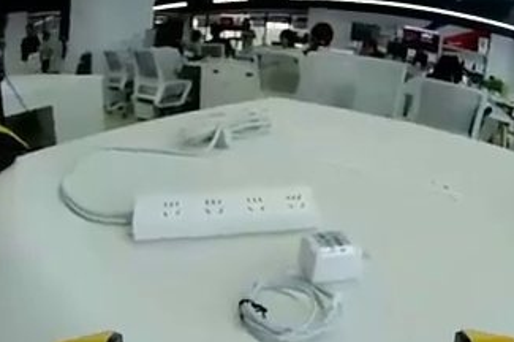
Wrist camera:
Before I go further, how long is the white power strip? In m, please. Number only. 0.199
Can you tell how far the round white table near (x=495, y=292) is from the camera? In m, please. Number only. 0.283
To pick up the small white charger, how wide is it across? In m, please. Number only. 0.056
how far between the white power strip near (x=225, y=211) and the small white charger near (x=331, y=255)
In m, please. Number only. 0.128
